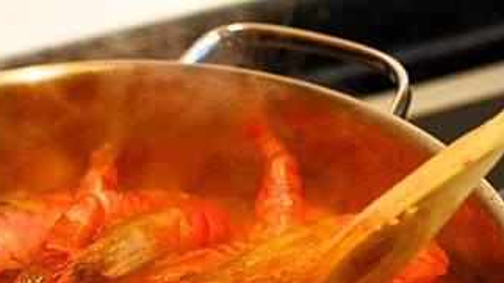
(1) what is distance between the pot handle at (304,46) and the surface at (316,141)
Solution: 4.4 cm
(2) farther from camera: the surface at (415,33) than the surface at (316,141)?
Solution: yes
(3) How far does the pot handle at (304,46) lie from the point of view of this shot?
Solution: 78.6 cm
